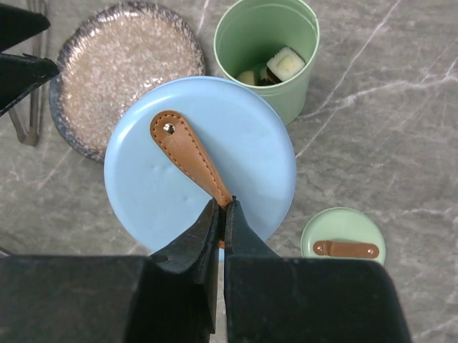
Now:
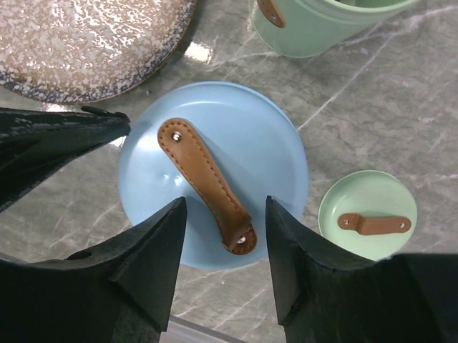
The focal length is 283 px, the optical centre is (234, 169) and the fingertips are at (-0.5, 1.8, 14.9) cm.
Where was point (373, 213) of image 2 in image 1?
[341, 240]
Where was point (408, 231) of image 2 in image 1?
[378, 257]
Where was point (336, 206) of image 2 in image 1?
[311, 236]
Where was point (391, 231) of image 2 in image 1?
[359, 255]
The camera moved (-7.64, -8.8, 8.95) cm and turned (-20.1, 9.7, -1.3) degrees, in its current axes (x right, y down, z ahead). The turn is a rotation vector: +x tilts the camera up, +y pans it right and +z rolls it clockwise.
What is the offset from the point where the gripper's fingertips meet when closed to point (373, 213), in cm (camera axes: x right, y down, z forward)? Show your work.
In image 1: (341, 240)
Lens distortion: small
With the camera's turn undone = (341, 240) rotated by (20.1, -9.7, 1.3) degrees = (286, 140)
Parallax in x = 286 - 373 = -87 px
Pixels from centre = 286 - 234 = 52 px
Depth = (focal length * move right - pixels from centre * move ahead) / parallax = (283 * (-7.64) - 52 * 8.95) / (-87) = (-2162.12 - 465.4) / (-87) = -2627.52 / (-87) = 30.2 cm
Right of the camera = (x - centre x) * depth / focal length = (373 - 234) * 30.2 / 283 = 14.8 cm
Down from the camera = (y - centre y) * depth / focal length = (213 - 169) * 30.2 / 283 = 4.7 cm
From the fingertips = (right, down, depth) - fingertips = (14.8, 4.7, 30.2) - (-0.5, 1.8, 14.9) = (15.3, 2.9, 15.3) cm
Would closing now pinch that exact spot? no
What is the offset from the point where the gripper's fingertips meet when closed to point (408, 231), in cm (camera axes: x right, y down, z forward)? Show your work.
In image 1: (378, 257)
Lens distortion: small
With the camera's turn undone = (378, 257) rotated by (20.1, -9.7, 1.3) degrees = (316, 155)
Parallax in x = 316 - 408 = -92 px
Pixels from centre = 316 - 234 = 82 px
Depth = (focal length * move right - pixels from centre * move ahead) / parallax = (283 * (-7.64) - 82 * 8.95) / (-92) = (-2162.12 - 733.9) / (-92) = -2896.02 / (-92) = 31.5 cm
Right of the camera ≈ 19.7 cm
Down from the camera ≈ 7.0 cm
From the fingertips = (right, down, depth) - fingertips = (19.7, 7.0, 31.5) - (-0.5, 1.8, 14.9) = (20.2, 5.2, 16.6) cm
Would closing now pinch that exact spot? no
